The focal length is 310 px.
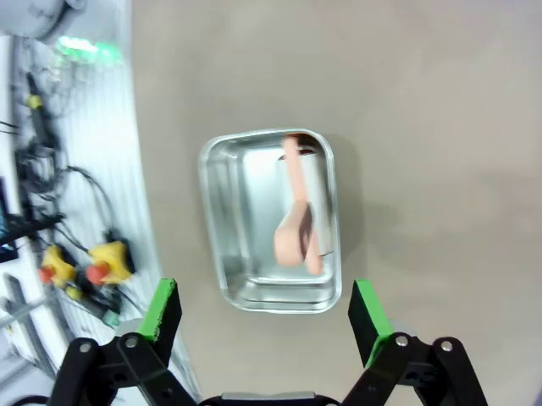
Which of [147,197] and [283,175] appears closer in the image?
[283,175]

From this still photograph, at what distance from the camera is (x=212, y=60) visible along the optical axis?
32.6 cm

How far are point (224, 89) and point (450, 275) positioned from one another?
34.0 cm

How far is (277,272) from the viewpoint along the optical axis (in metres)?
0.363

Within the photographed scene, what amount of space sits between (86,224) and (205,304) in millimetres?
415

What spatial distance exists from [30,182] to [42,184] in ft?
0.175

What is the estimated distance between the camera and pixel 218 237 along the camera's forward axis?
1.061 feet

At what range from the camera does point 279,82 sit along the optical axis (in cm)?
31.5

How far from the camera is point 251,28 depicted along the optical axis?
1.005 ft

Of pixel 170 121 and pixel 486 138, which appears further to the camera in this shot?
pixel 170 121

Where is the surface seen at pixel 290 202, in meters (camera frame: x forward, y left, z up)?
(0.340, -0.020, 0.006)

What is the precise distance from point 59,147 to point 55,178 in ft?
0.249

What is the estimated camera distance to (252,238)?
14.30 inches

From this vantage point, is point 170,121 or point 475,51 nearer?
point 475,51

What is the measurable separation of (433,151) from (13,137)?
3.126 ft

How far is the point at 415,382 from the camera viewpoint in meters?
0.086

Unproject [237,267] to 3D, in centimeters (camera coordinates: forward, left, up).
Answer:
(35.4, 4.1, -7.0)

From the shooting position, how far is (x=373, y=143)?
30.6 cm

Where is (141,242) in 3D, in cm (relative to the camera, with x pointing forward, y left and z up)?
(59.3, 26.9, -7.1)

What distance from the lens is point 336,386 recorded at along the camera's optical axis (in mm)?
380

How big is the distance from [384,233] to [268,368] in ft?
0.831
